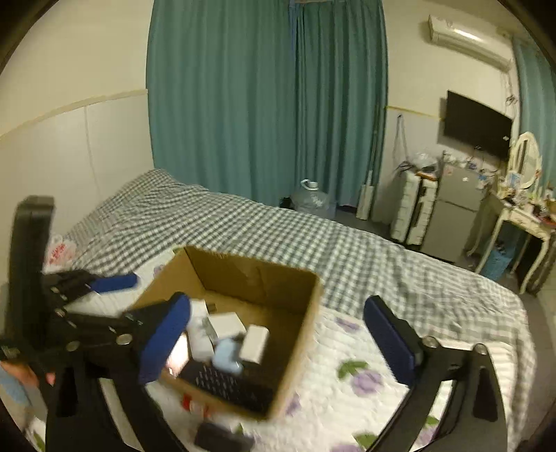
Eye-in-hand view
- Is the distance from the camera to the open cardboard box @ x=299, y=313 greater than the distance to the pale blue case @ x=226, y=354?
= Yes.
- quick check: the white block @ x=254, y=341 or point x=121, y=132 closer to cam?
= white block @ x=254, y=341
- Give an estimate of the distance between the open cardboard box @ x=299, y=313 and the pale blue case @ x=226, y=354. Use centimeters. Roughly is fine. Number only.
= 13
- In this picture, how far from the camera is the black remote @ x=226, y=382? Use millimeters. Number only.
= 228
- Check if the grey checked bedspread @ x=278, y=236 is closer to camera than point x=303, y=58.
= Yes.
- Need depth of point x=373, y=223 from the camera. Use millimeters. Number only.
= 2052
